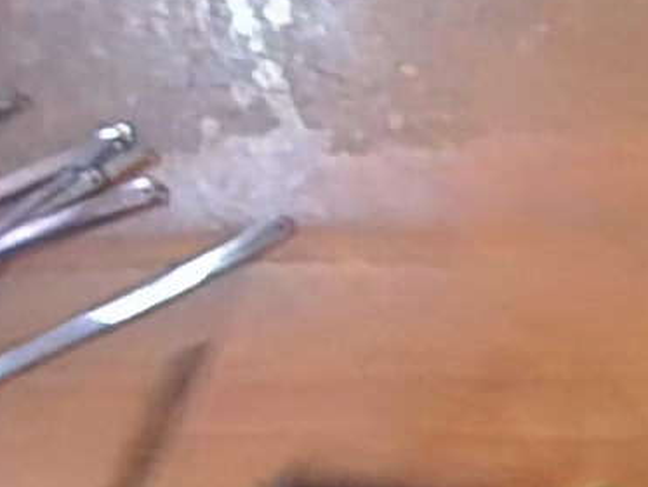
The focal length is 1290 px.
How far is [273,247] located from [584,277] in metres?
0.067

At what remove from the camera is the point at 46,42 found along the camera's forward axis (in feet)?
0.952

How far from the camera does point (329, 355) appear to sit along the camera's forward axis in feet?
0.918

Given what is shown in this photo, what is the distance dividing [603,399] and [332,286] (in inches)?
2.46

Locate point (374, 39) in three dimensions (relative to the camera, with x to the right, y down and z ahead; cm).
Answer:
(1.1, -4.4, 27.8)

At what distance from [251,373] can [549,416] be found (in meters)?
0.065

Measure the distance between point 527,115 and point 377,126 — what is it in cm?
3.2

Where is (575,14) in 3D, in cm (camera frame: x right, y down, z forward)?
(5.3, -4.8, 27.0)

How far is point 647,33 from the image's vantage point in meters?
0.269

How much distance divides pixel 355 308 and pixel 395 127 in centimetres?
4.0

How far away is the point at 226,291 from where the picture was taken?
0.935 feet

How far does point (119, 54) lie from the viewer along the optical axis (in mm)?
289

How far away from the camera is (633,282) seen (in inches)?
10.59

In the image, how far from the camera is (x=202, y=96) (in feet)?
0.937

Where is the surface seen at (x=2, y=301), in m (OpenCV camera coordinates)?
(-0.073, 0.013, 0.295)

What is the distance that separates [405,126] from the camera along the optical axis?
0.278 meters

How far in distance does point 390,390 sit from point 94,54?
0.324ft

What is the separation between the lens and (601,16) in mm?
270
